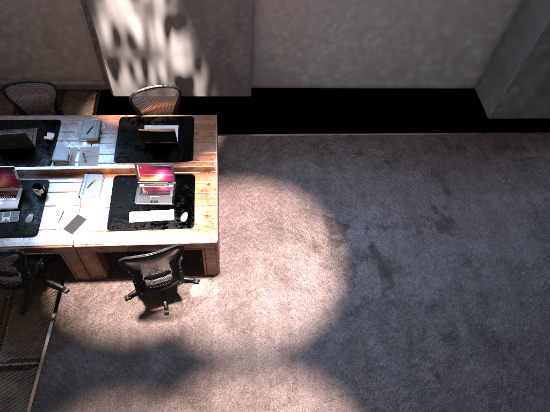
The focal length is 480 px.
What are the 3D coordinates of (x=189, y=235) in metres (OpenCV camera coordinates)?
(-0.84, 0.29, 4.69)

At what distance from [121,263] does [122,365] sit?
1145 millimetres

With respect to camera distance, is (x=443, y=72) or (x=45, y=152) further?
(x=443, y=72)

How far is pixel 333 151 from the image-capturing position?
6.42m

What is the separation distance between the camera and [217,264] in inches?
200

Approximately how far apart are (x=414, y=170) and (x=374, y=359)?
264cm

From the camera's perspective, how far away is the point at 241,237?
18.3 ft

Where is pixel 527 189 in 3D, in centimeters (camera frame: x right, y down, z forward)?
(333, -22, 628)

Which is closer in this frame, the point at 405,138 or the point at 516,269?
the point at 516,269

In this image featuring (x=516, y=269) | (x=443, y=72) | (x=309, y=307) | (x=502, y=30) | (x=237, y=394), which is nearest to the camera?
(x=237, y=394)

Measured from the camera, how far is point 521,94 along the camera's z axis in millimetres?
6652

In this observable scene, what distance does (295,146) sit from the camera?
6418 millimetres

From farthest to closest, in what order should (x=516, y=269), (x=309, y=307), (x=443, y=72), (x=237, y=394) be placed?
(x=443, y=72) > (x=516, y=269) > (x=309, y=307) > (x=237, y=394)

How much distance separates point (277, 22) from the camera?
242 inches

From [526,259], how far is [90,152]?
204 inches

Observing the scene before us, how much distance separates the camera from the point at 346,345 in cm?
493

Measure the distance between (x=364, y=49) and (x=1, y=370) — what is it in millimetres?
5759

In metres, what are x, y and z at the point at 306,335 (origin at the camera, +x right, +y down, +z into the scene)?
(0.33, 1.35, 4.96)

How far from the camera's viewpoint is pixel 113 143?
5283 mm

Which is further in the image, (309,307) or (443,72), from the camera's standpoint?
(443,72)

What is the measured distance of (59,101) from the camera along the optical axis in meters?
6.60

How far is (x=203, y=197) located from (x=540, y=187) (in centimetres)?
447

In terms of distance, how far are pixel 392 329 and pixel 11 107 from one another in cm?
570
